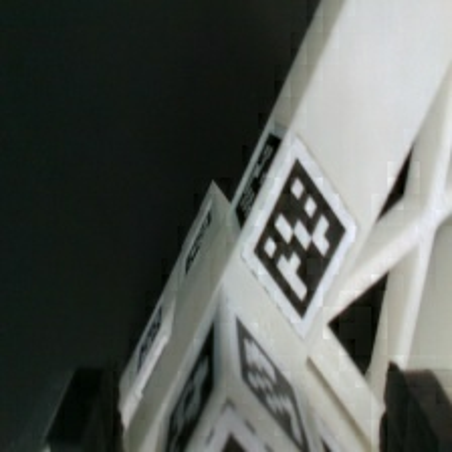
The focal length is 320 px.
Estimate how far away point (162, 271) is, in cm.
19.7
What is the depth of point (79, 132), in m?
0.182
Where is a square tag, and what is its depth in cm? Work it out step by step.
Pixel: (299, 235)
Opposite edges: (257, 216), (342, 258)
Span in the image = sqrt((342 - 257)^2 + (258 - 216)^2) = 95 px
Actual span: about 2.9 cm
Depth = focal length * actual span / span in the image = 320 * 2.9 / 95 = 9.8 cm
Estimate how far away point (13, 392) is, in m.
0.198
